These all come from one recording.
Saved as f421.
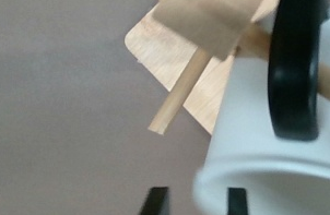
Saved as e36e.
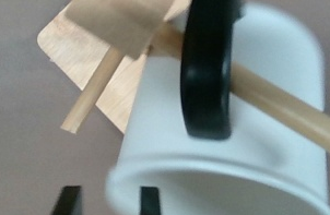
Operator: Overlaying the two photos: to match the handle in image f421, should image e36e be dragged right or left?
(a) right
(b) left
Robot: (a)
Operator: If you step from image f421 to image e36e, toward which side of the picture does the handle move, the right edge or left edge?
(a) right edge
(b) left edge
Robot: (b)
